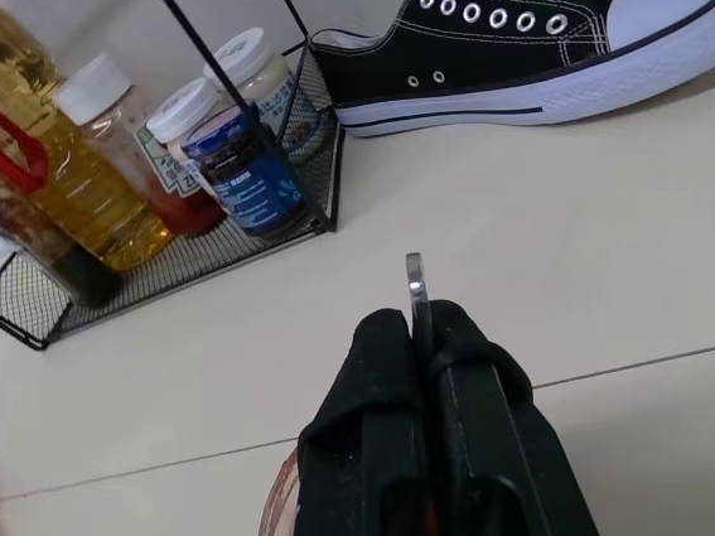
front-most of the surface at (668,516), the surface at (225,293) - the surface at (668,516)
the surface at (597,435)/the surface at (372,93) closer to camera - the surface at (597,435)
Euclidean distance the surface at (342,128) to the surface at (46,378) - 33.3 cm
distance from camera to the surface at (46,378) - 41.3 cm
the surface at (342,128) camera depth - 44.6 cm
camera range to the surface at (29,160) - 40.1 cm
